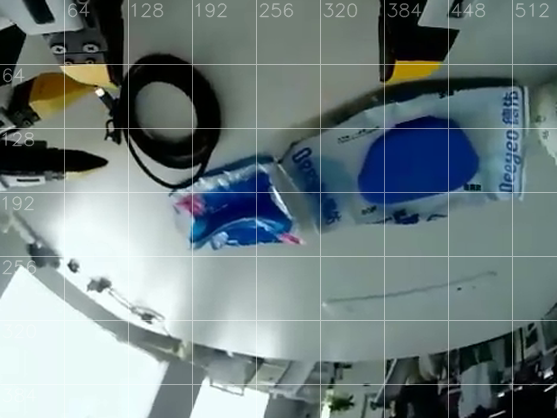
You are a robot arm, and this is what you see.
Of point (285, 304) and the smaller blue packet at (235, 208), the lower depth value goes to the smaller blue packet at (235, 208).
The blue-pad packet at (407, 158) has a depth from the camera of 176 mm.
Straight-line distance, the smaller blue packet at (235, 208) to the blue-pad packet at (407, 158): 168 mm.
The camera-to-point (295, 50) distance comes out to 144 mm.
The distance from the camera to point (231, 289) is 443 mm.
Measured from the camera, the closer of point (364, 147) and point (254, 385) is point (364, 147).
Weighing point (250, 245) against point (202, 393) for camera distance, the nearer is point (250, 245).
